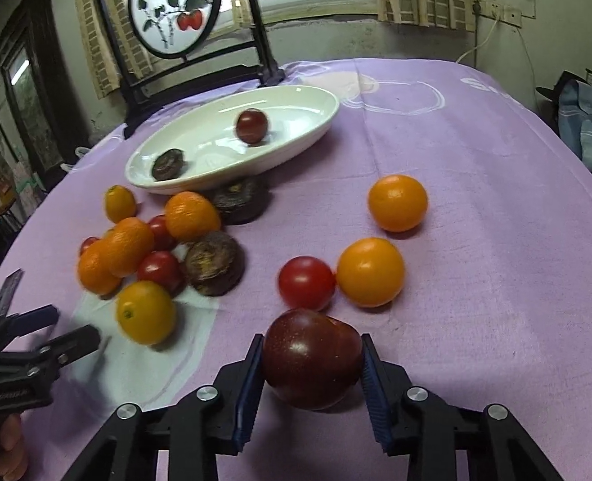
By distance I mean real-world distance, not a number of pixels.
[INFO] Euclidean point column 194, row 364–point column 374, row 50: 117.0 centimeters
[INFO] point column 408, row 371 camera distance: 11.2 centimeters
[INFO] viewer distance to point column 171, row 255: 17.3 centimeters
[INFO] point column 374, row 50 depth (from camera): 88.1 centimeters
